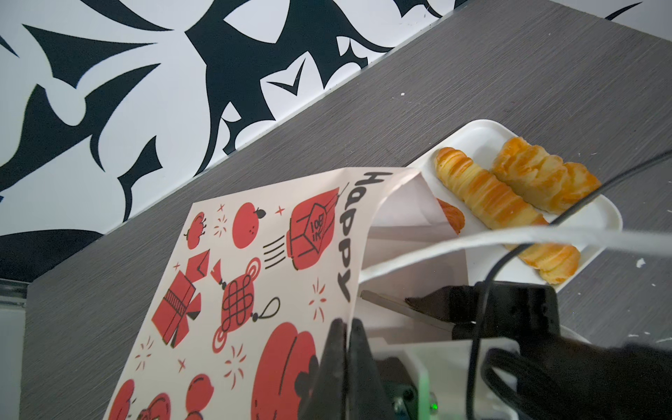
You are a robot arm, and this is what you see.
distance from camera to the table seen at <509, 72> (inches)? roughly 16.8 inches
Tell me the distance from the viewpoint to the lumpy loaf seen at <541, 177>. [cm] roughly 28.8 centimeters
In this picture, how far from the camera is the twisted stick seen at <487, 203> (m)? roughly 0.298 meters
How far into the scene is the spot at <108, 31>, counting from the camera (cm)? roughly 28.8 centimeters
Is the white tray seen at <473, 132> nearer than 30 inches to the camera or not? yes
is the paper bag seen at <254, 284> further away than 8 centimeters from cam yes
